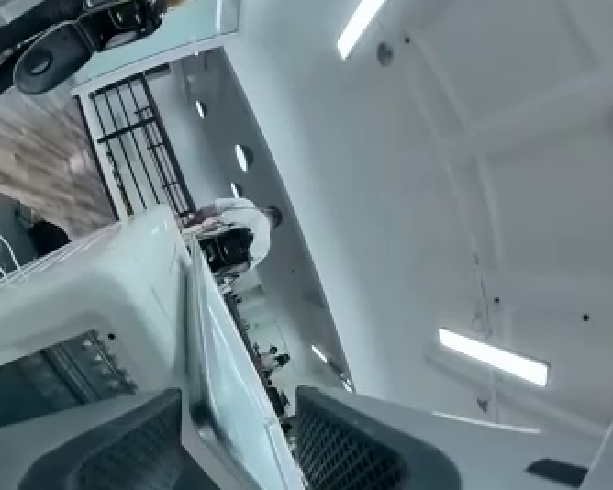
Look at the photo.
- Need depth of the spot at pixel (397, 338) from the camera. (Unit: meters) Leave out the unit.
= 4.09
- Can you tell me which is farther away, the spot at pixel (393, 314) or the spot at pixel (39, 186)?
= spot at pixel (393, 314)
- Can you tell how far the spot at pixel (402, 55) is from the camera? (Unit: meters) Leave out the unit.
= 2.84
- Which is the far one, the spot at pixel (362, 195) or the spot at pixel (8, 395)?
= spot at pixel (362, 195)
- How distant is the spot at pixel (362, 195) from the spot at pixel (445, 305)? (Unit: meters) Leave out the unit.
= 1.88
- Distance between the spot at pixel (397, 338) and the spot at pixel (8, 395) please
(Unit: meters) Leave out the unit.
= 4.45
